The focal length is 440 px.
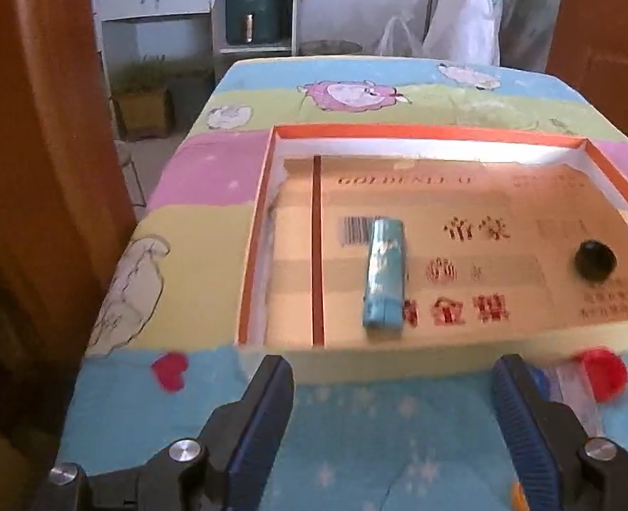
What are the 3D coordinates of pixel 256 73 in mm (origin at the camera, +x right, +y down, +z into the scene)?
(-88, -253, 578)

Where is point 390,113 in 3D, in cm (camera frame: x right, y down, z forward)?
(8.2, -15.8, 46.3)

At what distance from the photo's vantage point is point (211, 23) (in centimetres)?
152.8

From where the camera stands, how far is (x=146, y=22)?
5.637 feet

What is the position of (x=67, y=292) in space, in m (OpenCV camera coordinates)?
(-0.151, 0.022, 0.235)

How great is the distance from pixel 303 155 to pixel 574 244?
0.235 meters

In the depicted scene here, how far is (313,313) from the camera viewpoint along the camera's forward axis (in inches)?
9.78

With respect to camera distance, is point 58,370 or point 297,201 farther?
point 297,201

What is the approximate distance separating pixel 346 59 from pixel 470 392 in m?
0.551

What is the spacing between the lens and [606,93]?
771 millimetres

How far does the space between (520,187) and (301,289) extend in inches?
8.09

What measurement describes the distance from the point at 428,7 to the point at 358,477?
2.105 metres

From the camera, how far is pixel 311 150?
37.4 centimetres

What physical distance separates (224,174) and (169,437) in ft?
0.755

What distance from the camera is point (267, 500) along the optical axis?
17.0cm

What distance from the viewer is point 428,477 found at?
17.5 cm

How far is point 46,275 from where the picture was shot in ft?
0.710

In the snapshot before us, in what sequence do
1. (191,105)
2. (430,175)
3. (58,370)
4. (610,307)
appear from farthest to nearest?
(191,105)
(430,175)
(610,307)
(58,370)

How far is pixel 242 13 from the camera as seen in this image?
1.566 m

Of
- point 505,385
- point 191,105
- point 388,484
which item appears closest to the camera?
point 505,385

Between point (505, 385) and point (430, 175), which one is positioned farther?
point (430, 175)

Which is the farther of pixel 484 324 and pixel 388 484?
pixel 484 324

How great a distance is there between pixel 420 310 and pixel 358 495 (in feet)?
0.377
